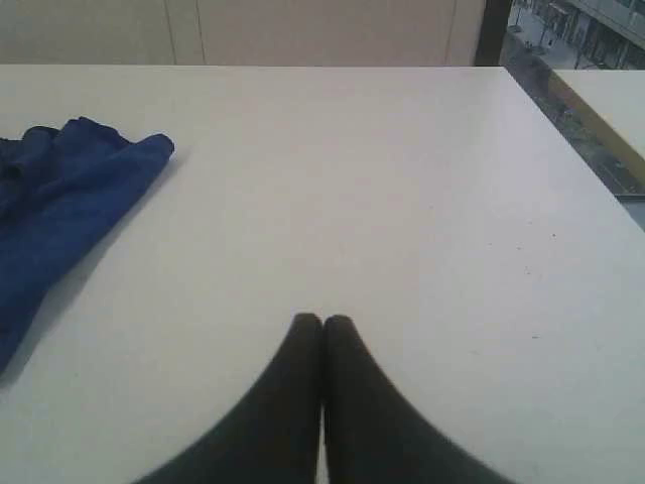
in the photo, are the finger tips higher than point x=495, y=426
yes
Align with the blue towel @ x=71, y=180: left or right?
left
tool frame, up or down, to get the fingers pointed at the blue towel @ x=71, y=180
down
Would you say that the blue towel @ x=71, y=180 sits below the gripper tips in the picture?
no
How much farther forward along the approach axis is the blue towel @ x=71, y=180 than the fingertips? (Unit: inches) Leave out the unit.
11.7
